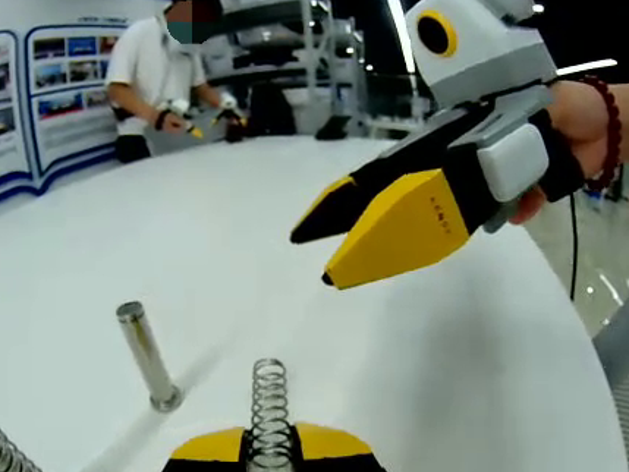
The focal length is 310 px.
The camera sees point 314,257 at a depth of 27 cm.
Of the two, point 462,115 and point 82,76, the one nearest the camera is point 462,115.
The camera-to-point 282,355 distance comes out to 16 cm.
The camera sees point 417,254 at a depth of 10 cm.
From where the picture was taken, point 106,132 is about 191 cm away.
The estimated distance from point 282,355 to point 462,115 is 17 cm.
